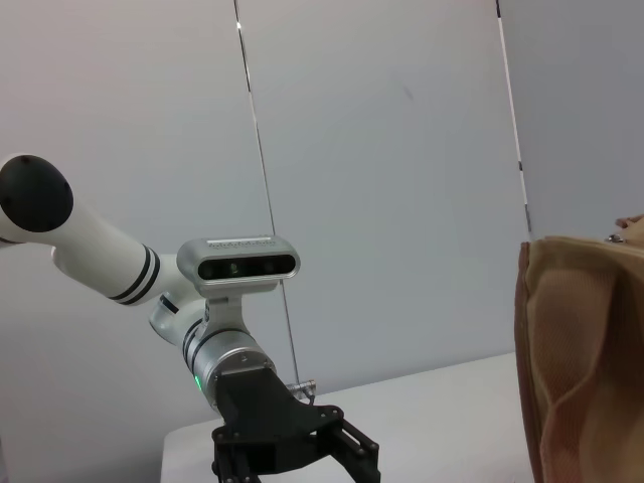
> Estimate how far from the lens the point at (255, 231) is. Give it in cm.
91 centimeters.
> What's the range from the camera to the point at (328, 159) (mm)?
932 millimeters.
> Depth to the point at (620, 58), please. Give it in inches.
30 inches.
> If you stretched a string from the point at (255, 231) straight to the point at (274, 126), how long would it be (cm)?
16 centimeters.
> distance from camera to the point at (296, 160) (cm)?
92 centimeters.
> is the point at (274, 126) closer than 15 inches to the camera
No.
